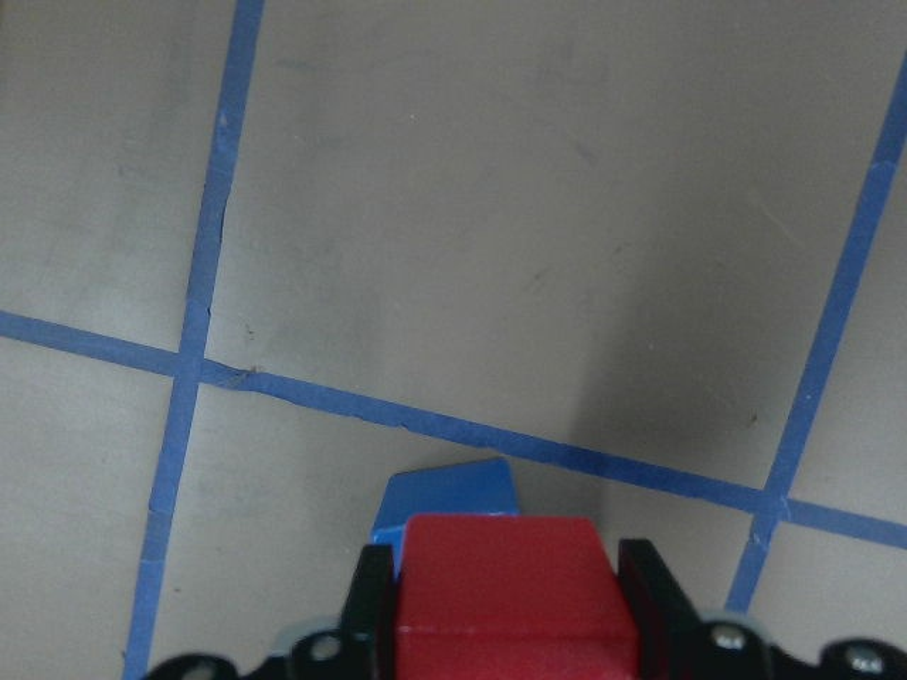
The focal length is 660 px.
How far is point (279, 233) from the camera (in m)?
0.25
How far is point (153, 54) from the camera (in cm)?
23.8
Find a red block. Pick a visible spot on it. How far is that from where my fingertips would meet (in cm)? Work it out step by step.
Where the fingertips would meet: at (504, 577), depth ≈ 16.0 cm
Red block: at (515, 598), depth ≈ 13.7 cm
Ahead = object depth − fingertip depth = 13.7 − 16.0 = -2.3 cm
Right of the fingertips ≈ 0.0 cm
Down from the fingertips ≈ -0.4 cm
Total distance = √(ahead² + right² + down²) = √((-2.3)² + 0.0² + (-0.4)²) = 2.3 cm
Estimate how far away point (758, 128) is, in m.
0.24
